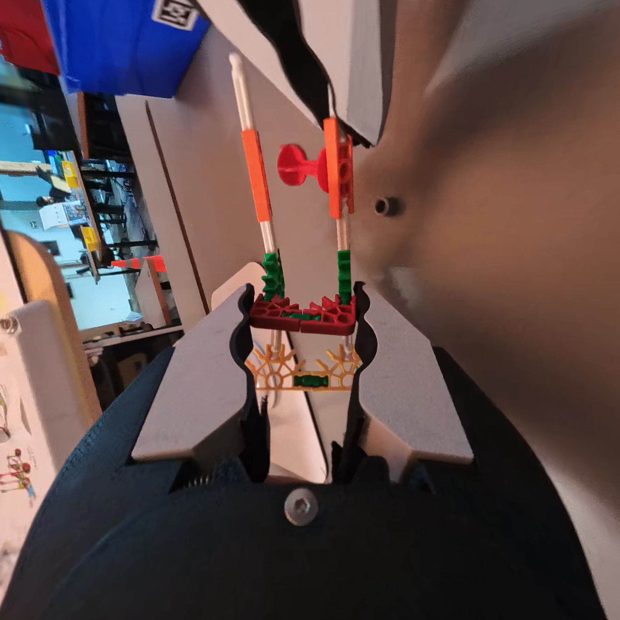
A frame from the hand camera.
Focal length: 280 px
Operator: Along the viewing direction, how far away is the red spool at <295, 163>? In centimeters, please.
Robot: 13.5
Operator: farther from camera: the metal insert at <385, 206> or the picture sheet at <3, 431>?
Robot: picture sheet
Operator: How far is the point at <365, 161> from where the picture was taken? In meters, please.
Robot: 0.156
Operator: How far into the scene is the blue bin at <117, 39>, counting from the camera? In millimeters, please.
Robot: 228
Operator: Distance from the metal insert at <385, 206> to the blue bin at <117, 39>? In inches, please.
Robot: 10.7
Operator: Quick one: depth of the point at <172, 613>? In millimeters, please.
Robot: 37
